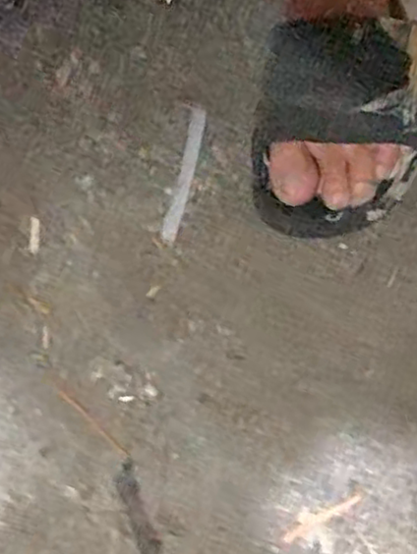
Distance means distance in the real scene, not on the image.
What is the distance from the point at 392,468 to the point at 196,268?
0.175 m

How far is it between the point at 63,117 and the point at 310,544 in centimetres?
33.8

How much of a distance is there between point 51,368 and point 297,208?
0.606ft

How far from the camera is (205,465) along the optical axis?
16.32 inches

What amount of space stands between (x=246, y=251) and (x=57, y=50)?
224mm

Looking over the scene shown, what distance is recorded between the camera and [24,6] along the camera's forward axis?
1.837ft

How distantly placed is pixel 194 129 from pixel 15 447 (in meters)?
0.243

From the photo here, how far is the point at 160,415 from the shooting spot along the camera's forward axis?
16.88 inches

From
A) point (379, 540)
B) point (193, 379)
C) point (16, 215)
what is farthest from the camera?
point (16, 215)

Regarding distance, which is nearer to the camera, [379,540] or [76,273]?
[379,540]

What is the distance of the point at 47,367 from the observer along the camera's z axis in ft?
1.469

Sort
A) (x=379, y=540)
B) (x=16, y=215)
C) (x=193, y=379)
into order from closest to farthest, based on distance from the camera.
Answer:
(x=379, y=540)
(x=193, y=379)
(x=16, y=215)

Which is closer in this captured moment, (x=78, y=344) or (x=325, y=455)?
(x=325, y=455)

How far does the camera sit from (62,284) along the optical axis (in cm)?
46.8

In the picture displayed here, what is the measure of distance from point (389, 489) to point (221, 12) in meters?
0.368

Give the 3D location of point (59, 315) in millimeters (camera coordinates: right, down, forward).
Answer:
(-94, 25, 459)

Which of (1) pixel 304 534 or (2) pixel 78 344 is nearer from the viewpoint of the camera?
(1) pixel 304 534

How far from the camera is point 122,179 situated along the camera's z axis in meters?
0.496

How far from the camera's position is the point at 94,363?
1.463 ft

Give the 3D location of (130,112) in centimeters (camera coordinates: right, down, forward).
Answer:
(-5.6, -12.0, 51.9)

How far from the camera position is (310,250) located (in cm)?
45.6

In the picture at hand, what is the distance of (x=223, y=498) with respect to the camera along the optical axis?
405mm

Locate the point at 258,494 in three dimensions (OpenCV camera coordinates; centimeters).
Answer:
(2.9, 12.5, 40.4)
